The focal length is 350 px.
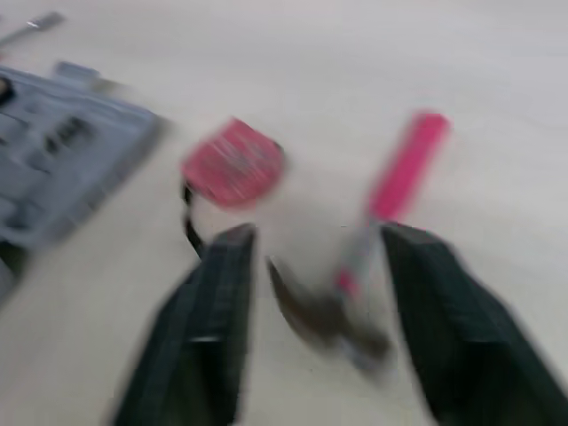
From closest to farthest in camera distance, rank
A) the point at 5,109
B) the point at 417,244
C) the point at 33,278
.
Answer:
1. the point at 417,244
2. the point at 33,278
3. the point at 5,109

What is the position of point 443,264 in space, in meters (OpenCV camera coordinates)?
(0.032, 0.010, 0.070)

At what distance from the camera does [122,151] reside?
24.8 cm

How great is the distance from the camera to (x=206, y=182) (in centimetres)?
21.5

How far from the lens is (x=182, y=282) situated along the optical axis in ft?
0.22

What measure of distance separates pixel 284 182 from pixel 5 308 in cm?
17.2

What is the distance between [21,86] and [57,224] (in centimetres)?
18.1

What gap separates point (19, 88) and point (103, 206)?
6.96 inches

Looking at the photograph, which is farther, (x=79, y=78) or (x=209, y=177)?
(x=79, y=78)

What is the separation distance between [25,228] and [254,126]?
0.535ft

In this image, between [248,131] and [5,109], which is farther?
[5,109]

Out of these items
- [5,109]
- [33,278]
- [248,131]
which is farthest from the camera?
[5,109]

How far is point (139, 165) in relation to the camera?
0.24 meters

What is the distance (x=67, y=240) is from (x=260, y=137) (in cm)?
13.8

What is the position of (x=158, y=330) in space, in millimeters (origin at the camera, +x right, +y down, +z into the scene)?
(-23, 21, 62)

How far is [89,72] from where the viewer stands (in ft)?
1.05

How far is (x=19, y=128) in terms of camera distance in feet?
0.90

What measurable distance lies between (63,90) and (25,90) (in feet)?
0.12

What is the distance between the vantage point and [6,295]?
0.19m

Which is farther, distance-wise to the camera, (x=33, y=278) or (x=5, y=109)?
(x=5, y=109)

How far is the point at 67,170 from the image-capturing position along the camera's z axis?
0.788 ft

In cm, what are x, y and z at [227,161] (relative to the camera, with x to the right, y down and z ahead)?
(-3.7, -3.5, 22.4)

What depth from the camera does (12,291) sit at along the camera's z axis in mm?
190
